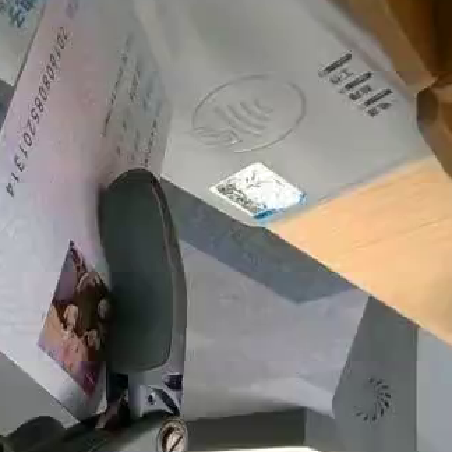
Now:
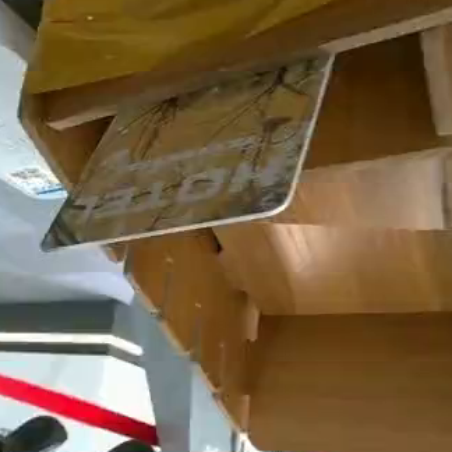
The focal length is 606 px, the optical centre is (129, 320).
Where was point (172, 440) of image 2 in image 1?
out of view
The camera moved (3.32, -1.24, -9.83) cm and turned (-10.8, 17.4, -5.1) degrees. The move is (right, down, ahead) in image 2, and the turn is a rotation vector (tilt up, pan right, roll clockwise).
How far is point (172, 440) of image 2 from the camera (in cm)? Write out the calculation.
In image 1: out of view, so can't triangulate
Estimated depth ≈ 135.6 cm
